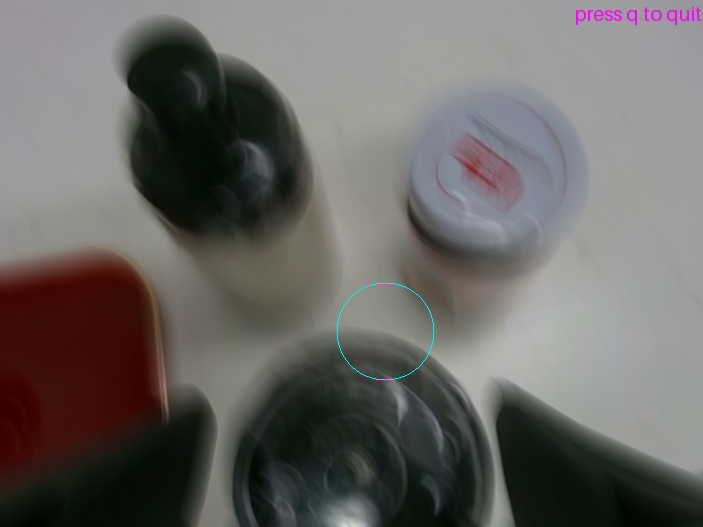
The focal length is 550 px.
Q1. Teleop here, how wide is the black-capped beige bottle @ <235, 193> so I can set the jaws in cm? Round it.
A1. ~6 centimetres.

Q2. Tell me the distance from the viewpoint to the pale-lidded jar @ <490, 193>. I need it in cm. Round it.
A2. ~18 centimetres.

